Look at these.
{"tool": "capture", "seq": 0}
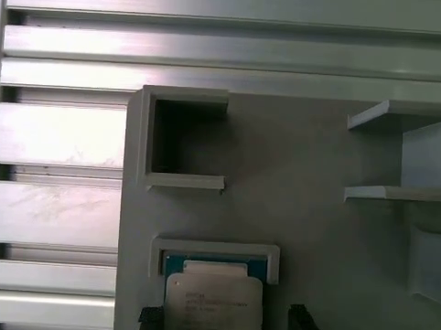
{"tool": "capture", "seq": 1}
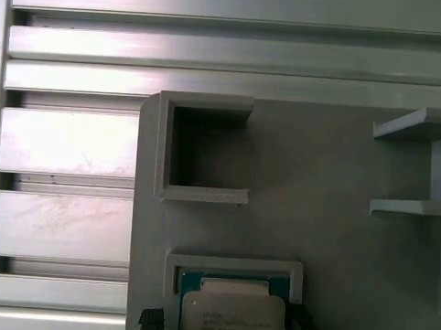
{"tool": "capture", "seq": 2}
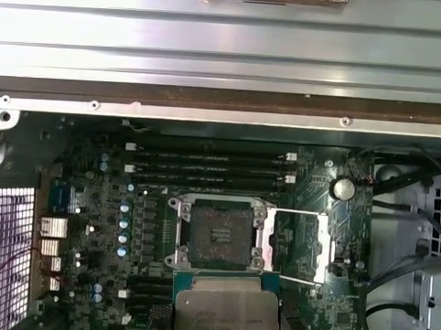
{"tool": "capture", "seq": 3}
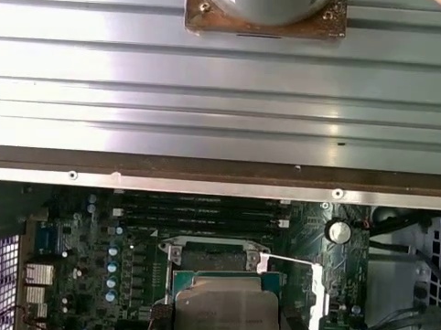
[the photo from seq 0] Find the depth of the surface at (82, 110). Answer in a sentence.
The surface at (82, 110) appears at a camera distance of 18.1 cm.
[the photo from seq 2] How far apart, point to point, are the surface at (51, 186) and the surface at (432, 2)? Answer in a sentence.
The straight-line distance between the surface at (51, 186) and the surface at (432, 2) is 42.4 cm.
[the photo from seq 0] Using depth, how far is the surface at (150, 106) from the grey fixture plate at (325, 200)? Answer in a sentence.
The actual distance between the surface at (150, 106) and the grey fixture plate at (325, 200) is close to 9.5 cm.
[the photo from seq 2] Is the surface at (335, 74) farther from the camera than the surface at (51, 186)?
Yes
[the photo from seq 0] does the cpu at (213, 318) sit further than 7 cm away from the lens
Yes
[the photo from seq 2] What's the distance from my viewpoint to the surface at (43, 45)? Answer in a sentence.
The surface at (43, 45) has a depth from the camera of 36.9 cm.
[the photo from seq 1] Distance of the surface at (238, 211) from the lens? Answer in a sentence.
The surface at (238, 211) has a depth from the camera of 16.4 cm.
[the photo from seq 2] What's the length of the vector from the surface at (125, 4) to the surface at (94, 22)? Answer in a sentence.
The estimated distance from the surface at (94, 22) to the surface at (125, 4) is 3.7 cm.
